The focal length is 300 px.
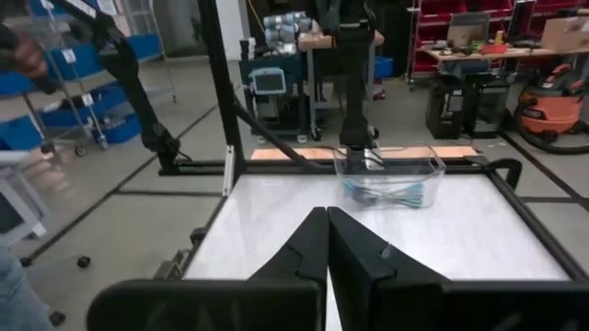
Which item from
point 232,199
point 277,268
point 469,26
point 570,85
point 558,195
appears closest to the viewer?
point 277,268

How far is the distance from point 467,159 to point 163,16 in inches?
217.10

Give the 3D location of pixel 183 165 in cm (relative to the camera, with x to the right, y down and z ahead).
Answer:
(-37.5, -0.8, 99.1)

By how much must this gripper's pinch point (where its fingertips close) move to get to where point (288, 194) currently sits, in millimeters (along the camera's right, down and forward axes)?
(-30, 57, 713)

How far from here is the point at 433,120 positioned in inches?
122.24

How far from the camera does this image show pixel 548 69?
9.284 feet

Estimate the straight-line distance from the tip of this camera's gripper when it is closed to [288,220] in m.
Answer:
0.62

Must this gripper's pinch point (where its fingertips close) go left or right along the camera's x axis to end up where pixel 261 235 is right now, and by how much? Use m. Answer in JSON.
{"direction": "left", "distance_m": 0.088}

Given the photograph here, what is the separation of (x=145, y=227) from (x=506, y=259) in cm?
216.9

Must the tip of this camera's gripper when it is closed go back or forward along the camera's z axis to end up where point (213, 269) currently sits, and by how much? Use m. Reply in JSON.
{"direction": "forward", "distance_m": 0.494}

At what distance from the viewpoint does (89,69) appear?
3271 millimetres

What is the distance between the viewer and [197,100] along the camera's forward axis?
4.73 m

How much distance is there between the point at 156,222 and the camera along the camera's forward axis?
2170 mm

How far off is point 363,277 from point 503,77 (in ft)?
11.37

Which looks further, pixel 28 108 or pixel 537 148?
pixel 28 108

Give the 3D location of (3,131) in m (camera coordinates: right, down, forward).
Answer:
(-2.682, -0.325, 2.698)

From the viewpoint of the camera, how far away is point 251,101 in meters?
3.06

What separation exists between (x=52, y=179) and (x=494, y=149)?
4.23m

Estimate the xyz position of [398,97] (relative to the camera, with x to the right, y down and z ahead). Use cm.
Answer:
(145.4, -98.6, 420.2)

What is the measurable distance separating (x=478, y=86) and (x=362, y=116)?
2555 millimetres

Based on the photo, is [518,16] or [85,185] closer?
[85,185]

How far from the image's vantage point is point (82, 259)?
1805mm

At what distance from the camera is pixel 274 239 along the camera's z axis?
26.31 inches

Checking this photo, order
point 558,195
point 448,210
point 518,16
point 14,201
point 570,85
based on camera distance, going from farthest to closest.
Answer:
point 518,16 → point 570,85 → point 558,195 → point 14,201 → point 448,210

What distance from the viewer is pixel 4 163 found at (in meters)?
1.40

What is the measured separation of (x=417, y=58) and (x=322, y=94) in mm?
1930

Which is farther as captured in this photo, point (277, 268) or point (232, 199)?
point (232, 199)
